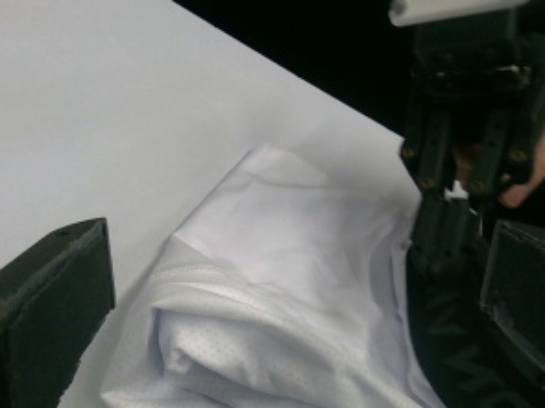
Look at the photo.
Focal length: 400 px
Could you estimate how far the spot at pixel (x=169, y=303) is from the camera? In millimetres, please. Roughly is fine. Just the number.
=> 132
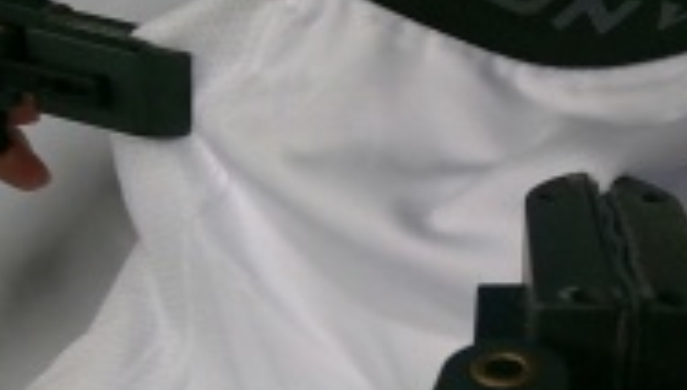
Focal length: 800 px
Could you estimate how far the spot at pixel (x=247, y=86) is from the camera? In millimetres, please. Roughly is fine. Just the number.
=> 201
